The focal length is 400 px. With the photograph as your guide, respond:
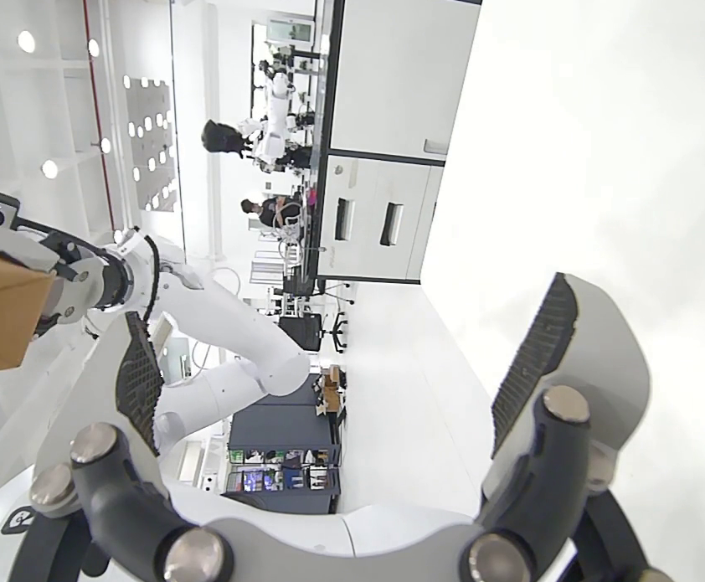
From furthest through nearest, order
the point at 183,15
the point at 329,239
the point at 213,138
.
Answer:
the point at 183,15, the point at 213,138, the point at 329,239

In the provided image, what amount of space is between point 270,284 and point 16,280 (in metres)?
6.871

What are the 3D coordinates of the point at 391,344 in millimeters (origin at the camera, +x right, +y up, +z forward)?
(312, -428, 3347)

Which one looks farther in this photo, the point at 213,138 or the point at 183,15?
the point at 183,15

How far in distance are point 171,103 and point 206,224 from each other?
2.059 metres

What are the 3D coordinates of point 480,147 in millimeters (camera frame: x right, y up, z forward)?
(206, 236, 638)

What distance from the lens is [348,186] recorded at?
3.353 feet

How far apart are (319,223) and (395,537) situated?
779 mm

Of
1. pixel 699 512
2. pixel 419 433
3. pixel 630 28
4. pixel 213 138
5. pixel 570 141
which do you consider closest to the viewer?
pixel 699 512

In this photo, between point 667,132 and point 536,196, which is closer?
point 667,132

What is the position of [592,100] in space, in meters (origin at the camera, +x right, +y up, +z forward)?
(0.251, 0.202, 0.399)

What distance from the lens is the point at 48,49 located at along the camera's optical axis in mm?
5297

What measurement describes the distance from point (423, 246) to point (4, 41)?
6458 mm

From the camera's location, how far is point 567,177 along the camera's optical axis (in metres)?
0.437

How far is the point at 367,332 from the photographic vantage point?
13.741 feet

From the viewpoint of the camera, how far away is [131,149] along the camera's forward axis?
21.629 feet

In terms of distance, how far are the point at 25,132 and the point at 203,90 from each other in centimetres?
263.8

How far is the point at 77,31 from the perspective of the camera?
18.911 ft

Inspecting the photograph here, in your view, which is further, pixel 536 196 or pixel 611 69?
pixel 536 196

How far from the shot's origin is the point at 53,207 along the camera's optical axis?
5.688 meters

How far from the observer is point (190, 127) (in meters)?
6.673

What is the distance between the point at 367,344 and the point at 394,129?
129.82 inches

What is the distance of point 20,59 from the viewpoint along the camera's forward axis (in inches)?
193.04
